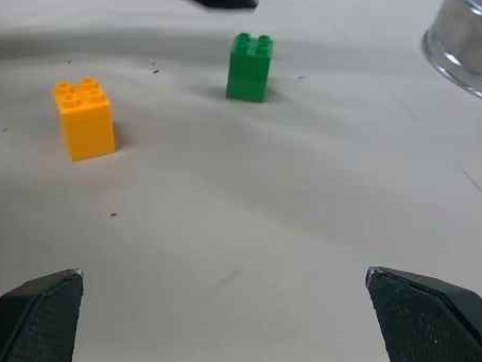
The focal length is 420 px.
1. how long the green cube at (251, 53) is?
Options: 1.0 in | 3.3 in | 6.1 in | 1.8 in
1.8 in
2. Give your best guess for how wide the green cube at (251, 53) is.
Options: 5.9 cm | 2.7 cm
2.7 cm
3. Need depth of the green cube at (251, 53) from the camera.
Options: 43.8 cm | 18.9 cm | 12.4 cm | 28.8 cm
28.8 cm
